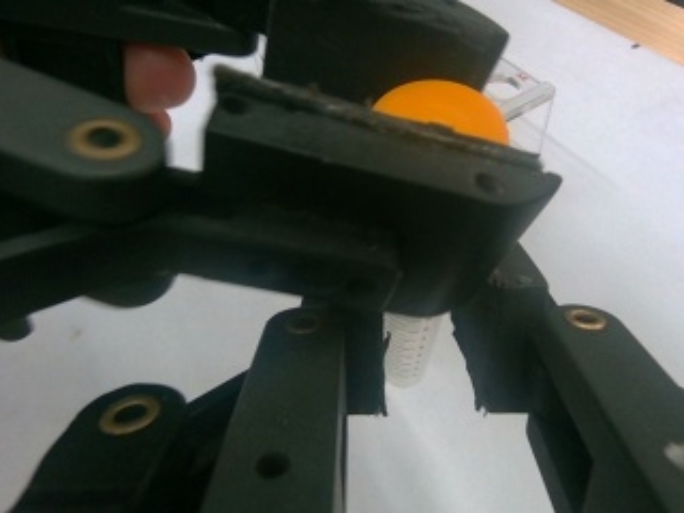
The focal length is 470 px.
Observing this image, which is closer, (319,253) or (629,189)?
(319,253)

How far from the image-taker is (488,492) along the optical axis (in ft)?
0.548

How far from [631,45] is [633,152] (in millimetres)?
110

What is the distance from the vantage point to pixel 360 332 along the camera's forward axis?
0.257 feet

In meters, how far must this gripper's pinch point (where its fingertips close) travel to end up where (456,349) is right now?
0.101

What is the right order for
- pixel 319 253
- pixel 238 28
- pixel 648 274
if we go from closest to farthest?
pixel 319 253, pixel 238 28, pixel 648 274

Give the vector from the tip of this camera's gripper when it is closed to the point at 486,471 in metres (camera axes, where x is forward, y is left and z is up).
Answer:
(0.060, -0.036, -0.075)

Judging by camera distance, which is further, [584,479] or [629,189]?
[629,189]

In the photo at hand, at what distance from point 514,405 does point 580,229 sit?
17.7 centimetres

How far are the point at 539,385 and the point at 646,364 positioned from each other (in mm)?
19

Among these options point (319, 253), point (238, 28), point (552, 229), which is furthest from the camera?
point (552, 229)

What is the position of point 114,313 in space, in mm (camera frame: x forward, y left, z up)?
(238, 110, -28)

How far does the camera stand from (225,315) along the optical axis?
0.228m

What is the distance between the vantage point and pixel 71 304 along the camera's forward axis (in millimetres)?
245

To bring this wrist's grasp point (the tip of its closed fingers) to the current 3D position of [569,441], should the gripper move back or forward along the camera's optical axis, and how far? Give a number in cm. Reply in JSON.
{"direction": "back", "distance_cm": 4.4}

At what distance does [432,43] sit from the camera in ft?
0.266

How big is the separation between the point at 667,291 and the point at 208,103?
29.6 cm

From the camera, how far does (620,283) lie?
0.677ft

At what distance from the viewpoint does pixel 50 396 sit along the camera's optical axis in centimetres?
21.6

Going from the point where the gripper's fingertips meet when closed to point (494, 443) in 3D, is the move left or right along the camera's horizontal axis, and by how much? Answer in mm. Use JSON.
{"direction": "right", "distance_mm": 41}

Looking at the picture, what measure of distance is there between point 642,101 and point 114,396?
1.060ft

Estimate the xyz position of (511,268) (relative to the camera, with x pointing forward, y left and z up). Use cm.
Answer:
(7.9, -3.0, -0.2)

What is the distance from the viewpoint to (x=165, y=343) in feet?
0.735

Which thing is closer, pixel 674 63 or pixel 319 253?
pixel 319 253

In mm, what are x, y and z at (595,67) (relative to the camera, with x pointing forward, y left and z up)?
(297, -171, 128)

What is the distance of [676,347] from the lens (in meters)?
0.185

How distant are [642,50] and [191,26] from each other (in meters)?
0.332
